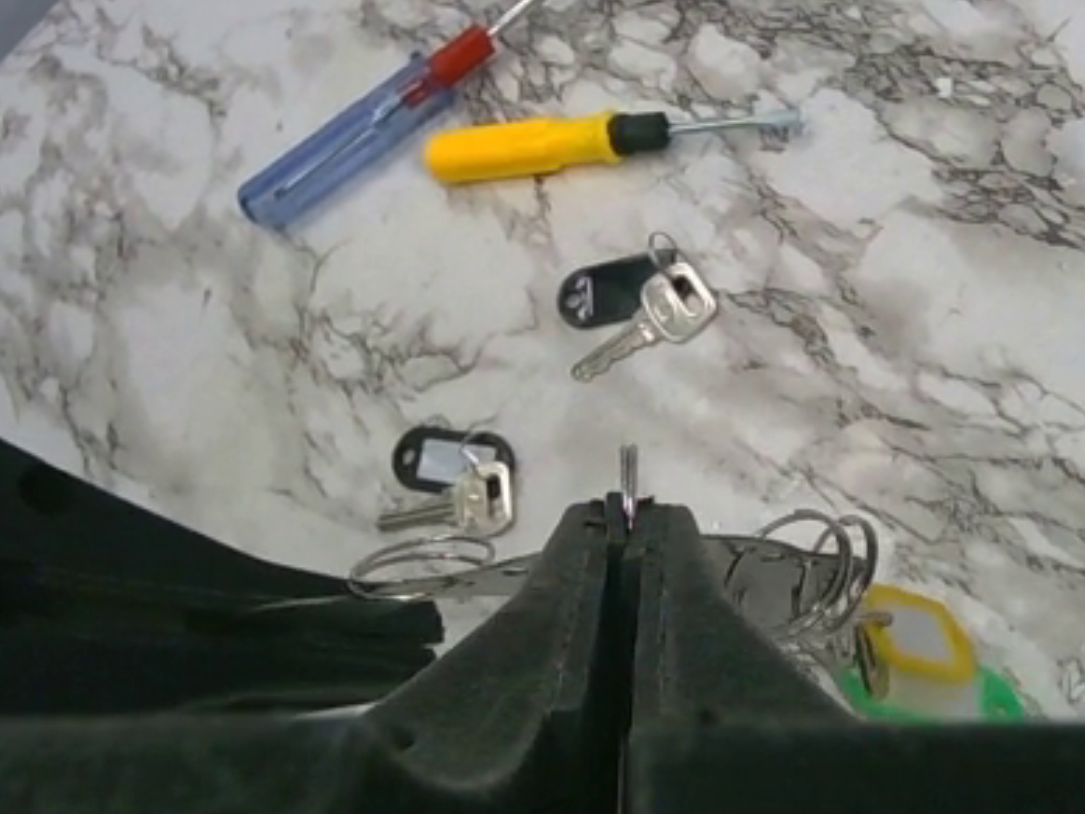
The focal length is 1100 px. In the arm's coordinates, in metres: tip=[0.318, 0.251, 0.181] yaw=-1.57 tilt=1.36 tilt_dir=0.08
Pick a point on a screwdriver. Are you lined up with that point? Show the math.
Screwdriver: at (370, 130)
Going straight down, the gripper lands at: (884, 732)
Error right in the image ≈ -0.177 m
Error up in the image ≈ 0.239 m
Image right, in the arm's axes = (cos(yaw), sin(yaw)) = (cos(-1.57), sin(-1.57)) = (0.001, -1.000)
Image up, in the arm's axes = (-sin(yaw), cos(yaw)) = (1.000, 0.001)
Move = error right × image right + error up × image up = -0.177 × (0.001, -1.000) + 0.239 × (1.000, 0.001) = (0.239, 0.177) m
Goal = tip + move = (0.318, 0.251) + (0.239, 0.177) = (0.557, 0.428) m
Length of the move = √(0.239² + 0.177²) = 0.297 m
Lined up (within 0.02 m)? 0.297 ≥ 0.02, so no
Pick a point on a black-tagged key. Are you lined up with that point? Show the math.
Black-tagged key: at (432, 451)
Going straight down, the gripper lands at: (884, 732)
Error right in the image ≈ -0.146 m
Error up in the image ≈ 0.103 m
Image right, in the arm's axes = (cos(yaw), sin(yaw)) = (cos(-1.57), sin(-1.57)) = (0.001, -1.000)
Image up, in the arm's axes = (-sin(yaw), cos(yaw)) = (1.000, 0.001)
Move = error right × image right + error up × image up = -0.146 × (0.001, -1.000) + 0.103 × (1.000, 0.001) = (0.103, 0.146) m
Goal = tip + move = (0.318, 0.251) + (0.103, 0.146) = (0.421, 0.397) m
Length of the move = √(0.103² + 0.146²) = 0.179 m
Lined up (within 0.02 m)? 0.179 ≥ 0.02, so no
